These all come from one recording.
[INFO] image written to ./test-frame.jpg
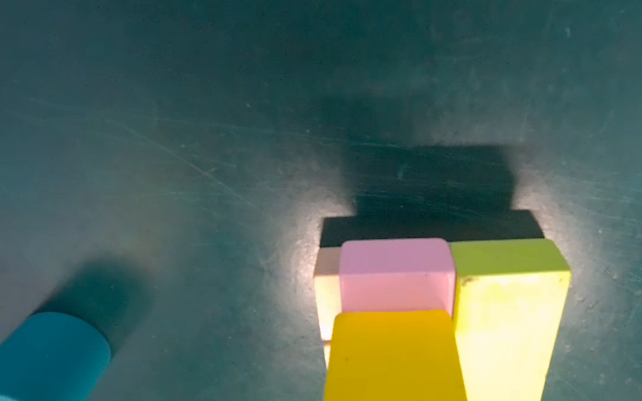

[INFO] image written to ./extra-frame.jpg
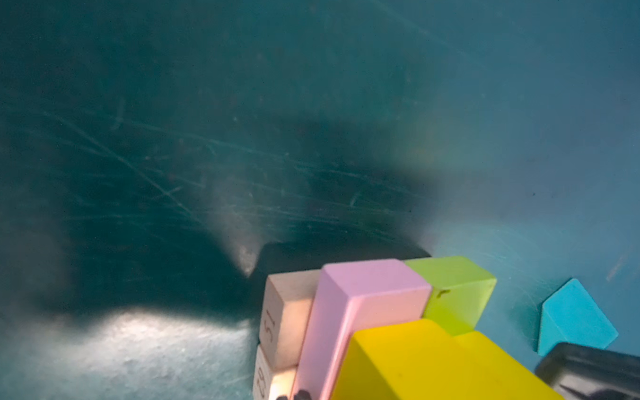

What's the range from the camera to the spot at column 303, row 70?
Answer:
82 millimetres
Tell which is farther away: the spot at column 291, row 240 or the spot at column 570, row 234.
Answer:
the spot at column 570, row 234
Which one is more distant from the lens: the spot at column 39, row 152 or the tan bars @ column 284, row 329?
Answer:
the tan bars @ column 284, row 329
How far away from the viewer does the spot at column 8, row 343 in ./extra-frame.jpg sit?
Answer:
68 millimetres
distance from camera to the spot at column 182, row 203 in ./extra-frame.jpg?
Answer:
78 millimetres
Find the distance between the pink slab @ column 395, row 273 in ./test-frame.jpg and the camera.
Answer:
100 millimetres
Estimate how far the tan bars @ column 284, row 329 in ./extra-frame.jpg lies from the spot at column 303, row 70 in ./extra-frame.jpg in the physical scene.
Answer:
66 millimetres
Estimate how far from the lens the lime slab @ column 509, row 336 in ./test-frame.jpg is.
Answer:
104 millimetres
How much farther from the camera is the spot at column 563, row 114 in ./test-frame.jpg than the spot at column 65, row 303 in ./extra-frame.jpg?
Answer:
30 millimetres
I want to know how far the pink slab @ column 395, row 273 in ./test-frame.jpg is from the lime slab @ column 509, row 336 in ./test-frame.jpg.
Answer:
39 millimetres
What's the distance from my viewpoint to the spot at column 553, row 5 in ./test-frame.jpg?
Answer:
91 millimetres
